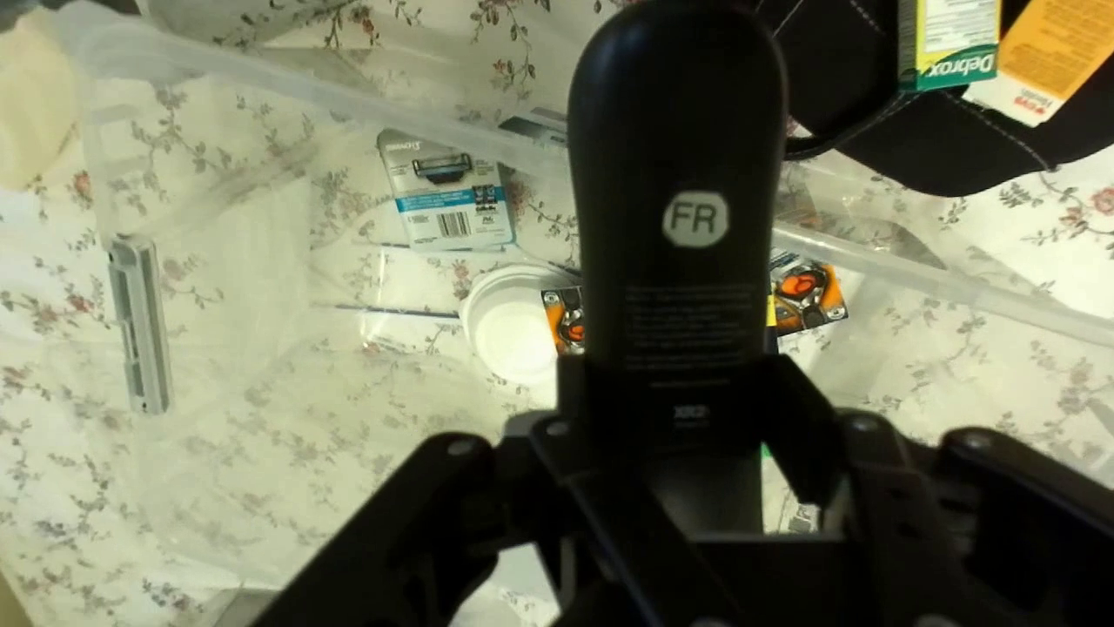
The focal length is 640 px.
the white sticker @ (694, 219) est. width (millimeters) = 14
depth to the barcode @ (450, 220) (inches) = 22.8
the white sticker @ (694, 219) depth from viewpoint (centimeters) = 13.2
